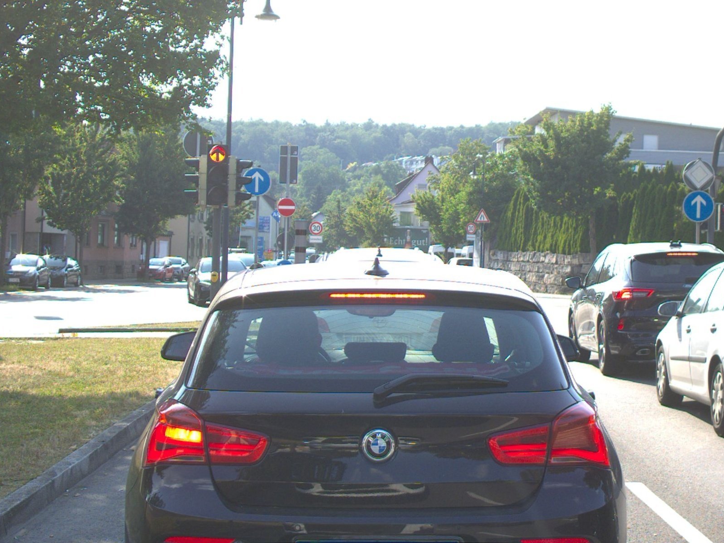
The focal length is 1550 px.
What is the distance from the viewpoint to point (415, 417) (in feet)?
16.0

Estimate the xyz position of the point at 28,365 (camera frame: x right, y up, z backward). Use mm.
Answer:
(-3881, -1094, -18113)

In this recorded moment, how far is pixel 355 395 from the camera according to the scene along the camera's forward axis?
16.5 feet

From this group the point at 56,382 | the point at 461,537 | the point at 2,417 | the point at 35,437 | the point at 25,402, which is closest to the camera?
the point at 461,537

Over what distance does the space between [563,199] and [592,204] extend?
1.20 m

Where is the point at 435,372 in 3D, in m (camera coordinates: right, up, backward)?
(0.24, -0.33, -5.04)

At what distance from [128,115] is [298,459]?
12374 millimetres

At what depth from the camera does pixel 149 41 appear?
16314 millimetres

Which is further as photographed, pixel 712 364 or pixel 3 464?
pixel 712 364

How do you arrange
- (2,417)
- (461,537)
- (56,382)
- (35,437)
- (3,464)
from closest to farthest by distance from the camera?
1. (461,537)
2. (3,464)
3. (35,437)
4. (2,417)
5. (56,382)

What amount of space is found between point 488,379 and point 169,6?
1175 centimetres

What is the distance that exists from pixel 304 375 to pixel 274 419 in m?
0.51

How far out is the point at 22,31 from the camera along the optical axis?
14993 mm

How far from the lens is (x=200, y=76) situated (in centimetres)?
1669

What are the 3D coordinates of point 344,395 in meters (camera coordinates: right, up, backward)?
(-0.06, -0.40, -5.03)

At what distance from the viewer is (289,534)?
4750 mm

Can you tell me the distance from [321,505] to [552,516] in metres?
0.73

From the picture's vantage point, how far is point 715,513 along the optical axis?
29.5 ft

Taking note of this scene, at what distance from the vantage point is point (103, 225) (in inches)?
3114

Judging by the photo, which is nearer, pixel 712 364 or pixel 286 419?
pixel 286 419

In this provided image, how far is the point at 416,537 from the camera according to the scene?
15.5 ft

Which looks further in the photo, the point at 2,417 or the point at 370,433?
the point at 2,417

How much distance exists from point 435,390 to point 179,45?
37.2ft
